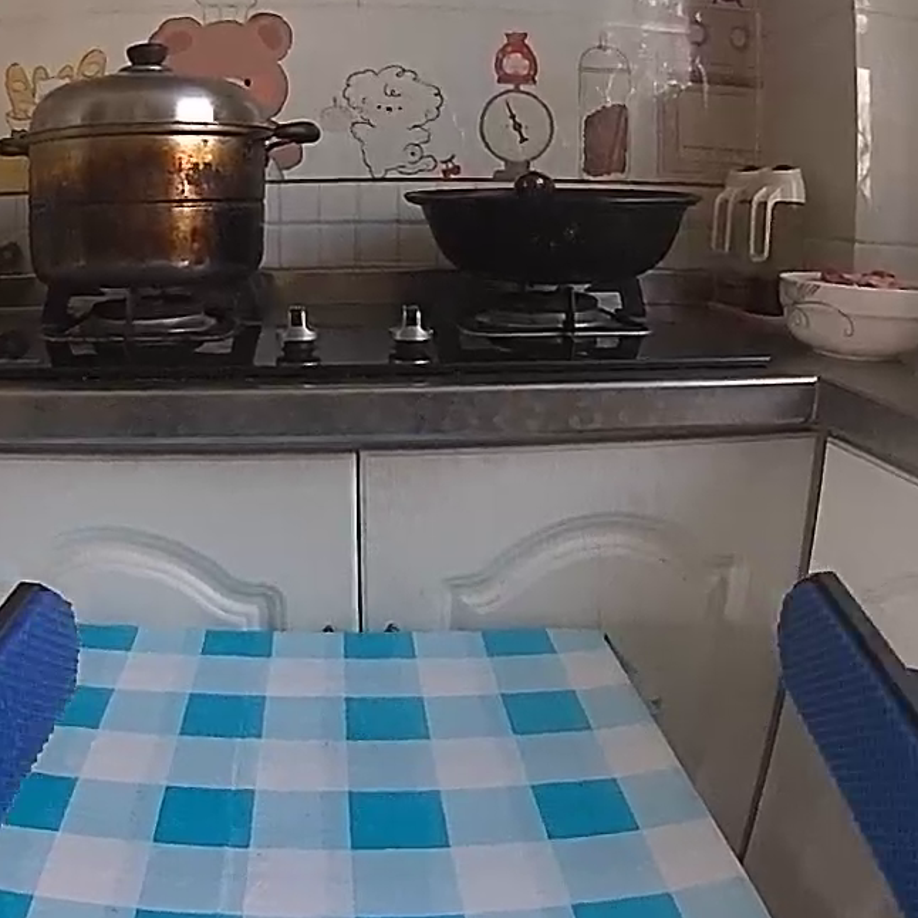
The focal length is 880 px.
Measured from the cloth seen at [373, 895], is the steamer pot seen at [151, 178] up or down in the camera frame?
Up
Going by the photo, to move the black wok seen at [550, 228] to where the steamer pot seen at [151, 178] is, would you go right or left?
Left
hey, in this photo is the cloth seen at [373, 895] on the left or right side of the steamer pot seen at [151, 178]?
Right
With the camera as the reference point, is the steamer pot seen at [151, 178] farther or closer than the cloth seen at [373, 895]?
Farther
